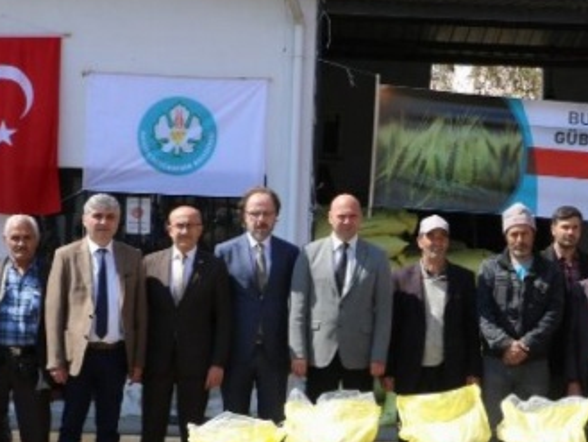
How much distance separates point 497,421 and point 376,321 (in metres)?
0.98

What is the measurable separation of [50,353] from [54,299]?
303 millimetres

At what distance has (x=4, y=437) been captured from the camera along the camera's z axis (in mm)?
8614

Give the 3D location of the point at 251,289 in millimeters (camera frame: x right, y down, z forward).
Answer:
(-248, 394, 8646)

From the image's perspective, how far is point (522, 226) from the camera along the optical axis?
8526 mm

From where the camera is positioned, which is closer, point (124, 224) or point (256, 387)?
point (256, 387)

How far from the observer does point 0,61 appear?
38.9 feet

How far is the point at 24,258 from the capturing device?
336 inches

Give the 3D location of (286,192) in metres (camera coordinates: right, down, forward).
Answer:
(-0.06, -0.23, 11.78)

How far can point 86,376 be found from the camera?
852cm

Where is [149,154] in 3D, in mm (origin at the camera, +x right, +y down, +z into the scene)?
(-1151, -527, 11854)

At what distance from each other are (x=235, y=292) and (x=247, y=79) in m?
3.52

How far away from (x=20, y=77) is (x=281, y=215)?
2353mm

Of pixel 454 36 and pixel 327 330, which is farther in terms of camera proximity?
pixel 454 36

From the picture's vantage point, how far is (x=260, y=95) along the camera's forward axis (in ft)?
38.7

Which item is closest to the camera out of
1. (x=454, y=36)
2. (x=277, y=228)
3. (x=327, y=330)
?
(x=327, y=330)

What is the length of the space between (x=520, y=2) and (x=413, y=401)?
539 centimetres

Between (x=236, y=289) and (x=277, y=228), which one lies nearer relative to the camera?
(x=236, y=289)

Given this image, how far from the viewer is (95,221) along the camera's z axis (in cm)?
842

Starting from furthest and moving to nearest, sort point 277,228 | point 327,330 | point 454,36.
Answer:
point 454,36 > point 277,228 > point 327,330

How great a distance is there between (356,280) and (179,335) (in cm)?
106

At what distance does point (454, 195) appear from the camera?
12134 millimetres

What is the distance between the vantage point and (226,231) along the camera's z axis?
12.3m
